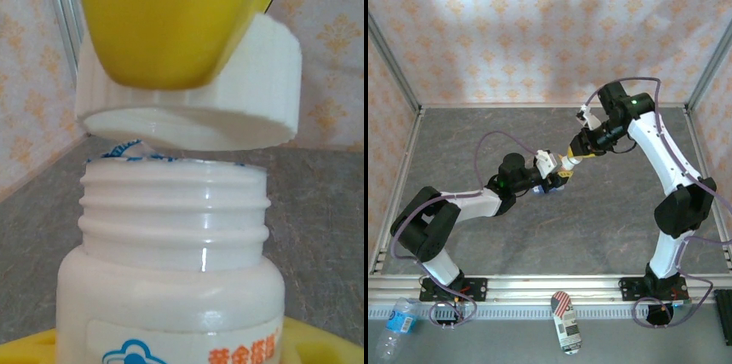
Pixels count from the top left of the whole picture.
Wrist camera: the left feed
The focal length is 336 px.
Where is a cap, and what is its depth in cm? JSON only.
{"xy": [194, 94], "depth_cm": 4.5}
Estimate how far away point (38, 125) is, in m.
0.65
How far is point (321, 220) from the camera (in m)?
0.39
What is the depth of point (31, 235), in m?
0.45
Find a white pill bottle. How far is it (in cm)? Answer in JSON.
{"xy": [173, 282], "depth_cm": 5.4}
